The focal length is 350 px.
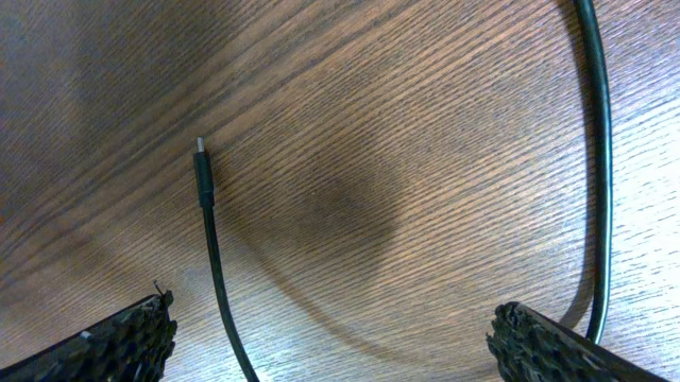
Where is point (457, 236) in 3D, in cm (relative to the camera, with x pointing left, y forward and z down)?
(-4.9, 14.1, 1.9)

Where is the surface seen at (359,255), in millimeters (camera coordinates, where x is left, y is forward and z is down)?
(-10, 155, 29)

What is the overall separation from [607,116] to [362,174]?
88mm

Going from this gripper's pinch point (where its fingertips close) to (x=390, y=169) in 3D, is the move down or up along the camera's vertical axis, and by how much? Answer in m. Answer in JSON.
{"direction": "up", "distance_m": 0.044}

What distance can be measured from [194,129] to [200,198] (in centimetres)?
3.3

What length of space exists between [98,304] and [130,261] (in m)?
0.045

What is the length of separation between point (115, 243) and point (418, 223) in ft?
0.553

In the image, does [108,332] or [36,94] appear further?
[36,94]

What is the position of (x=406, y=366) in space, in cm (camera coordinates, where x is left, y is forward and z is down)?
(-3.3, 16.1, 8.3)

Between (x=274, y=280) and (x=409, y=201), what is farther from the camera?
(x=274, y=280)

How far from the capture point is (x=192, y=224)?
17.6 centimetres

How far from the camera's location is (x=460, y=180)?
0.446 ft

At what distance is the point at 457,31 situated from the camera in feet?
0.409

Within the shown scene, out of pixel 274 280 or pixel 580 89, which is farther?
pixel 274 280

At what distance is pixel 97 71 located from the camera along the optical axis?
0.173 meters

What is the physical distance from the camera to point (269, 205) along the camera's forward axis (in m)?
0.162

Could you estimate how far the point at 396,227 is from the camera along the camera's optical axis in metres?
0.147

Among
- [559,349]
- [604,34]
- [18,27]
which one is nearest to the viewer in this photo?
[559,349]

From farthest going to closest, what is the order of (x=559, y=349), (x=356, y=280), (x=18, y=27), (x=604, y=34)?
(x=18, y=27) > (x=356, y=280) > (x=604, y=34) > (x=559, y=349)

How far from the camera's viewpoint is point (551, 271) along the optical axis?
0.440 feet

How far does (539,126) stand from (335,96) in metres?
0.078

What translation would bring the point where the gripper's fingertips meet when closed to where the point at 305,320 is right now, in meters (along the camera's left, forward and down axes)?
(0.015, 0.076, 0.030)

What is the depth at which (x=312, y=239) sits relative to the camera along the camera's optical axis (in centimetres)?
15.9

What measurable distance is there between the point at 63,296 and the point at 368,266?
0.202 meters

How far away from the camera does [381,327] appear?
160mm

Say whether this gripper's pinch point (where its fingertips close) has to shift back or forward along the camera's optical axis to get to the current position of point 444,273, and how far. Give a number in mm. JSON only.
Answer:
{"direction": "forward", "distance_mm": 51}

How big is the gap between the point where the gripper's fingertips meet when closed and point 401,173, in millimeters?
68
